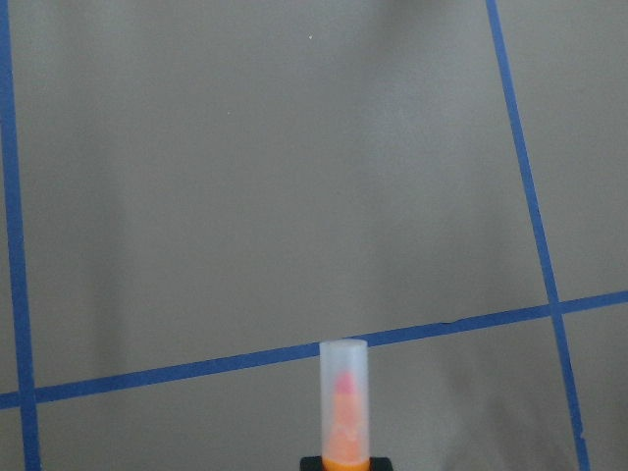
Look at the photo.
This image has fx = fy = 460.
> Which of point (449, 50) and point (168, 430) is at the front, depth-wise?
Point (168, 430)
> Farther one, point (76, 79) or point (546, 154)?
Point (546, 154)
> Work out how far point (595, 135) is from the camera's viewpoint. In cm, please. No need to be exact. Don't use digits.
Forty-one centimetres
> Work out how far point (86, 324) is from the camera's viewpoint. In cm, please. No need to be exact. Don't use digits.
Thirty-one centimetres
